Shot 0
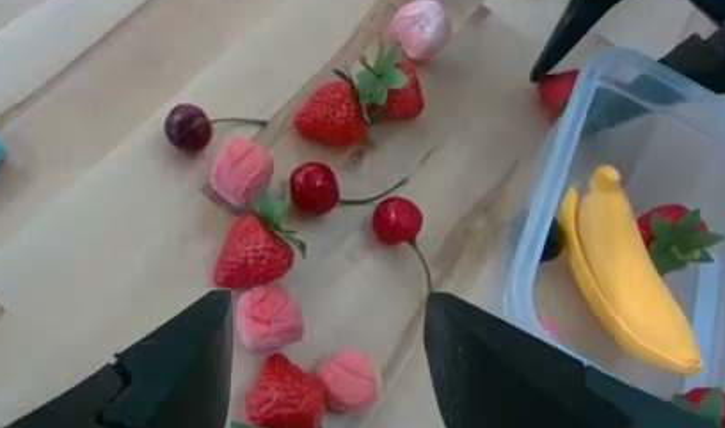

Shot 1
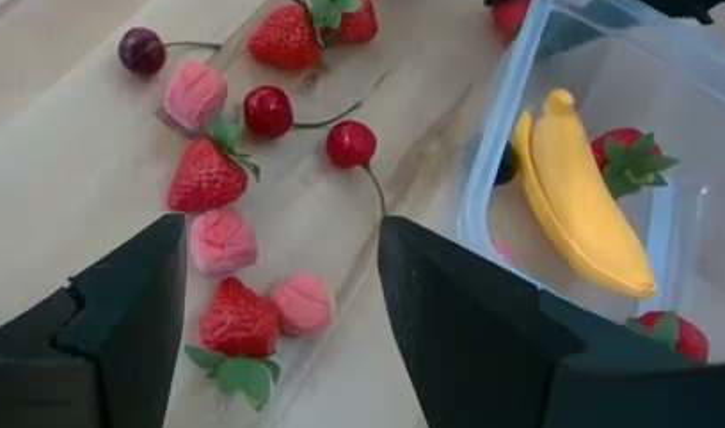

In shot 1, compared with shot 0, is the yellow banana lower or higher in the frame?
Higher
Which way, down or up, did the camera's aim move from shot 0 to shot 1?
Down
